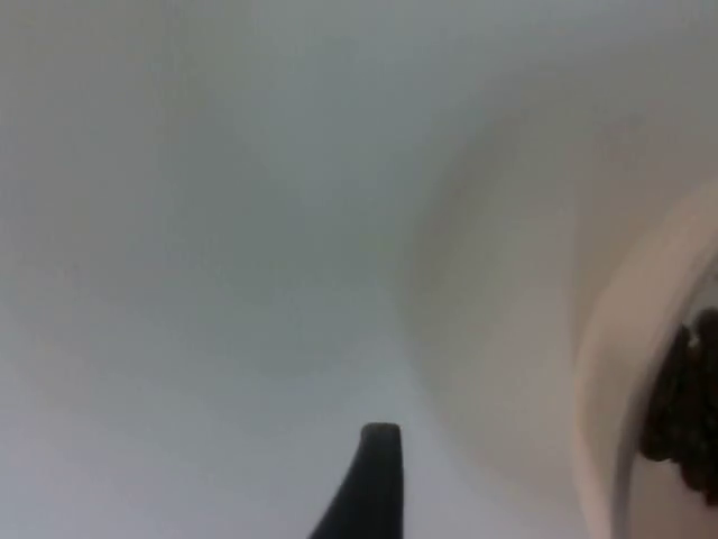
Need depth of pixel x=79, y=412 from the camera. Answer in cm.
About 17.2cm
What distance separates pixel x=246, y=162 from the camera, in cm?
About 16.6cm
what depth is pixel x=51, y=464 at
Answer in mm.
About 174mm
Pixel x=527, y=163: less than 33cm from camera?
Yep
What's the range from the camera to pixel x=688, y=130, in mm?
About 181mm
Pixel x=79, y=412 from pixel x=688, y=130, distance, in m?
About 0.171m
